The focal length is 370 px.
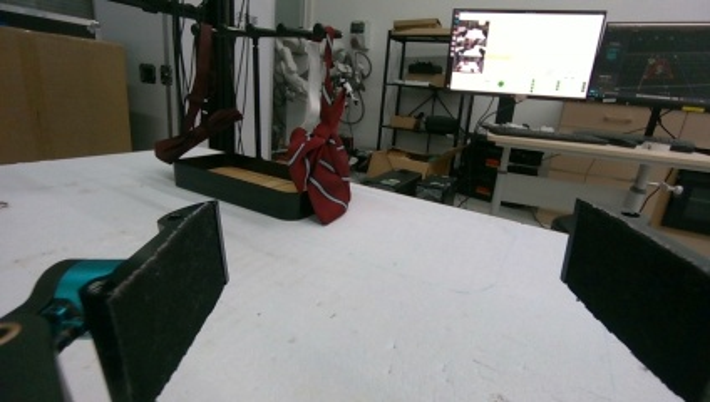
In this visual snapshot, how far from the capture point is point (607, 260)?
0.079 m

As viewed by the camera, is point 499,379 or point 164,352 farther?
point 499,379

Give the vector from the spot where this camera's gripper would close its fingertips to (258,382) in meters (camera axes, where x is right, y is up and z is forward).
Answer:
(-0.054, -0.079, 0.057)

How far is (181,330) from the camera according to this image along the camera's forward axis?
0.243ft

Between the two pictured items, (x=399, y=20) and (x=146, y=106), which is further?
(x=399, y=20)

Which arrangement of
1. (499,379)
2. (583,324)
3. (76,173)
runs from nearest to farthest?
(499,379), (583,324), (76,173)

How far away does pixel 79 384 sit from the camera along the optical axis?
160 millimetres

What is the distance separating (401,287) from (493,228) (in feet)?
0.587

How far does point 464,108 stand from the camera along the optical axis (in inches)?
120.69

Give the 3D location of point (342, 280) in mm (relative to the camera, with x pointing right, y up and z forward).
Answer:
(-9, -58, 264)

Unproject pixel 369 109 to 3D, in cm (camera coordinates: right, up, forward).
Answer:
(13.2, 86.3, 347.6)

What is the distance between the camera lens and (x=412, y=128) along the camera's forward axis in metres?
3.099

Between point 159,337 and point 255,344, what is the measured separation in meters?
0.139

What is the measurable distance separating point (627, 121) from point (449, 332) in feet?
7.891

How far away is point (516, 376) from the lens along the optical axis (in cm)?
18.7

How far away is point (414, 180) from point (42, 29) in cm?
195.2

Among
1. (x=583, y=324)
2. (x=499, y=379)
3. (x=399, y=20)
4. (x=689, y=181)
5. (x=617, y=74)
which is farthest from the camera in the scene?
(x=399, y=20)

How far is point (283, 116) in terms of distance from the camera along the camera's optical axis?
3203mm

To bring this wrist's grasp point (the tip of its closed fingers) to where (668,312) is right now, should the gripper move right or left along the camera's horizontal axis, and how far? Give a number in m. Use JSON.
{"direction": "right", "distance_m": 0.047}

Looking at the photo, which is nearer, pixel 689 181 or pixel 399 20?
pixel 689 181

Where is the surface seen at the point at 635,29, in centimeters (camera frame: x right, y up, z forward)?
(113.3, 69.1, 146.1)

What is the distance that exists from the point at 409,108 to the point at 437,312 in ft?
10.850

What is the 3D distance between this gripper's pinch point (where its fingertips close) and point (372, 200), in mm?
345

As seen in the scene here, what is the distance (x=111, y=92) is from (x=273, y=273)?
1909 mm

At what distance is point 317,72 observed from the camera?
363 millimetres

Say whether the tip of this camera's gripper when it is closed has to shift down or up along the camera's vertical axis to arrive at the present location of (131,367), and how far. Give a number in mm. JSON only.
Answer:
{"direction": "down", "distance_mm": 20}

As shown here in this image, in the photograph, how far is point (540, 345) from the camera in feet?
0.693
